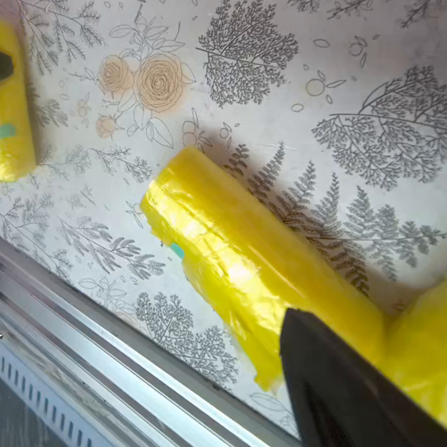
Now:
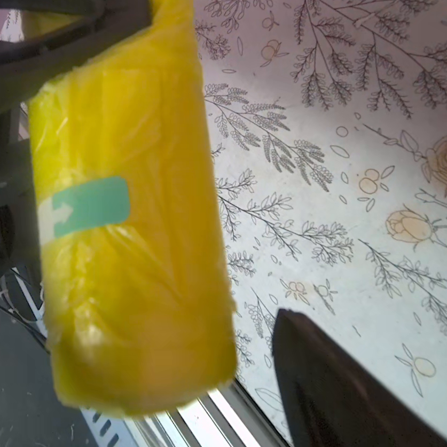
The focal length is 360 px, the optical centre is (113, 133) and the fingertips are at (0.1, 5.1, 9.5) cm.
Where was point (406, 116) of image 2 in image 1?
[83, 58]
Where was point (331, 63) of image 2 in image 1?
[43, 41]
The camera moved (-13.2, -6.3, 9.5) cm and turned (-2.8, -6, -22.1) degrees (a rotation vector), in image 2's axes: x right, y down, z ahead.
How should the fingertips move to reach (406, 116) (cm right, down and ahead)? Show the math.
In image 1: (83, 58)
Lens distortion: small
With the camera's turn undone = (83, 58) rotated by (2.8, 6, 22.1) degrees = (154, 41)
Shift in x = 154 − 406 = -252 px
Pixels from centre = 154 − 113 = 41 px
Depth = (focal length × move right − pixels from centre × move ahead) ÷ shift = (360 × (-13.2) − 41 × 9.5) ÷ (-252) = (-4752 − 389.5) ÷ (-252) = -5141.5 ÷ (-252) = 20.4 cm
Right of the camera = (x − centre x) × depth ÷ focal length = (406 − 113) × 20.4 ÷ 360 = 16.6 cm
Down from the camera = (y − centre y) × depth ÷ focal length = (116 − 133) × 20.4 ÷ 360 = -1.0 cm
Offset = (right, down, depth) − fingertips = (16.6, -1.0, 20.4) − (0.1, 5.1, 9.5) = (16.5, -6.1, 10.9) cm
Would closing now pinch that exact spot? no
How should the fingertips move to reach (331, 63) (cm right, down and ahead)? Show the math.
In image 1: (43, 41)
Lens distortion: small
With the camera's turn undone = (43, 41) rotated by (2.8, 6, 22.1) degrees = (123, 11)
Shift in x = 123 − 331 = -208 px
Pixels from centre = 123 − 113 = 10 px
Depth = (focal length × move right − pixels from centre × move ahead) ÷ shift = (360 × (-13.2) − 10 × 9.5) ÷ (-208) = (-4752 − 95) ÷ (-208) = -4847 ÷ (-208) = 23.3 cm
Right of the camera ≈ 14.2 cm
Down from the camera ≈ -4.2 cm
Offset = (right, down, depth) − fingertips = (14.2, -4.2, 23.3) − (0.1, 5.1, 9.5) = (14.1, -9.3, 13.8) cm
Would closing now pinch that exact spot? no
